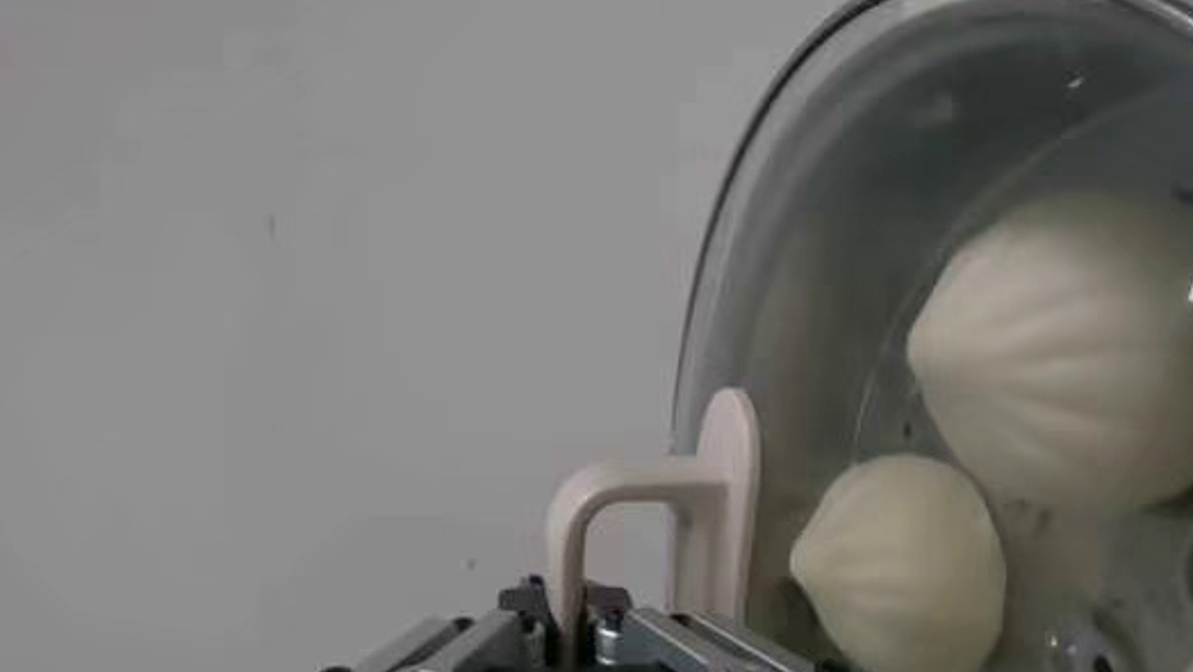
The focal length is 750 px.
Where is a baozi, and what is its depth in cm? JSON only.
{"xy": [895, 566], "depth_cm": 23.2}
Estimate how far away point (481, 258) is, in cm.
49.6
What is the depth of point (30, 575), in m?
0.513
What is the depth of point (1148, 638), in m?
0.179
